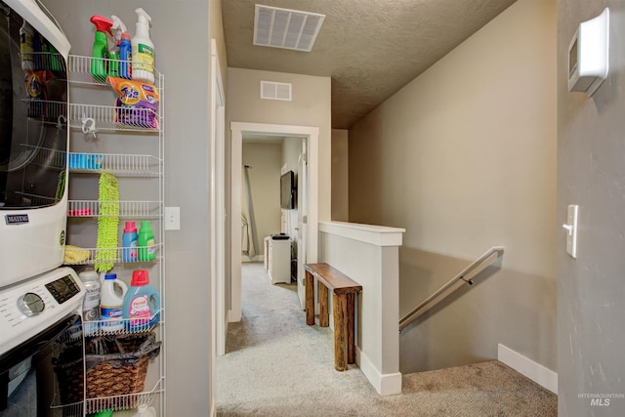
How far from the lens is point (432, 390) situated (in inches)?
74.4

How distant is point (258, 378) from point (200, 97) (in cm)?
183

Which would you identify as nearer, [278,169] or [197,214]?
[197,214]

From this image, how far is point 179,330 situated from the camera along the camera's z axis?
1.42 m

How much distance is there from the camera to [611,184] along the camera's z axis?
0.52m

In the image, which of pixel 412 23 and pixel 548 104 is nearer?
pixel 548 104

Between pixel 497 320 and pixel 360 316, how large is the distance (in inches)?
41.8

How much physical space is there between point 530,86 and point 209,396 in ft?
8.86

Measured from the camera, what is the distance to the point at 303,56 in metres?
2.82

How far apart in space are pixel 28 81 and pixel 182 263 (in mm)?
869

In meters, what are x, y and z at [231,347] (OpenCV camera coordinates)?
(-0.68, 1.17, 2.51)

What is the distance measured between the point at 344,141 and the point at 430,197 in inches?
116

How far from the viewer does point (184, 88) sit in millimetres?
1428

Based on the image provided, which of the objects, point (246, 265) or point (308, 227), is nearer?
point (308, 227)

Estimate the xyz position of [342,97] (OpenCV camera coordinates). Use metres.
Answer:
(0.40, -1.50, 4.01)

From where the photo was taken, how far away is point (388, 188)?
4027mm

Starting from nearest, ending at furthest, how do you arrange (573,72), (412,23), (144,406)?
(573,72)
(144,406)
(412,23)

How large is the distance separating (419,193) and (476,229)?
0.90 metres

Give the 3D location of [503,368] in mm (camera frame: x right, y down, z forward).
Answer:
(1369, 1149, 2129)

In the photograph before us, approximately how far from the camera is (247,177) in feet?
22.0

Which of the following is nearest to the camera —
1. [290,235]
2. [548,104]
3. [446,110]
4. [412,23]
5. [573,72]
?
[573,72]

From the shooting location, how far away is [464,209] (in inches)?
104

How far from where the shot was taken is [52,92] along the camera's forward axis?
1019 millimetres
